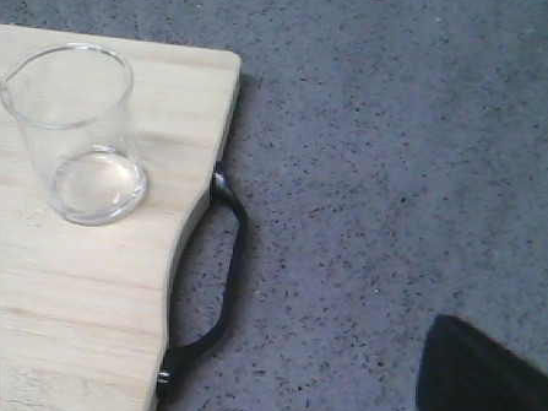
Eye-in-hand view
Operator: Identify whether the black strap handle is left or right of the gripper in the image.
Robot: left
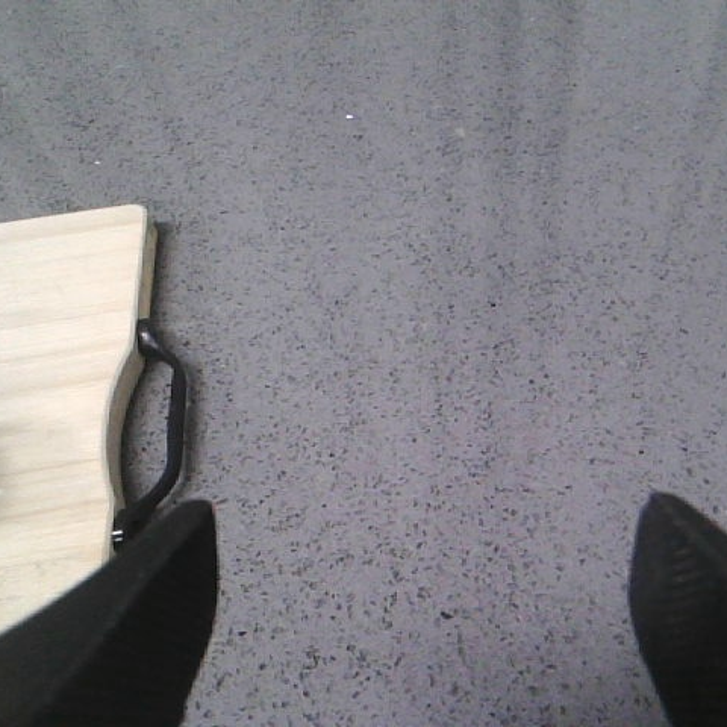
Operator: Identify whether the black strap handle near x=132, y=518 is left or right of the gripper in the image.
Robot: left
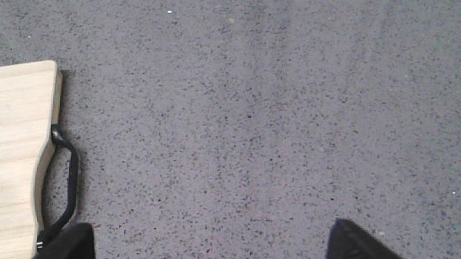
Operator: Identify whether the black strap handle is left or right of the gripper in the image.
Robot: left
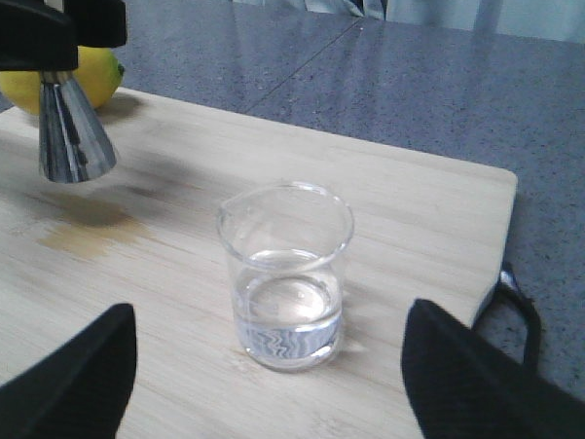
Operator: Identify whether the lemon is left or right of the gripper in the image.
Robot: left
